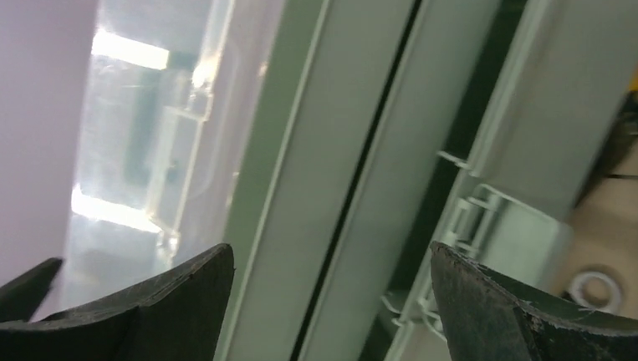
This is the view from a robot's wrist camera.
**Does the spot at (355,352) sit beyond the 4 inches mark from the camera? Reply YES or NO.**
YES

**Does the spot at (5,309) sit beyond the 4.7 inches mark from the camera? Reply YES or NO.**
YES

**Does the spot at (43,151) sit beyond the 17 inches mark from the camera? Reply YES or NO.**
YES

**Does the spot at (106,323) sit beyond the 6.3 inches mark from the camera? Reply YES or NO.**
NO

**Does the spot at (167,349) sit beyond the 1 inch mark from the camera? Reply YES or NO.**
YES

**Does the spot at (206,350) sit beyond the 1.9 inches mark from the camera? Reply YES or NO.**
YES

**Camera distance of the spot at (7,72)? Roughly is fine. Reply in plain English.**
Its depth is about 22 inches.

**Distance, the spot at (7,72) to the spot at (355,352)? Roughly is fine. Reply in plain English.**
It's about 26 inches.

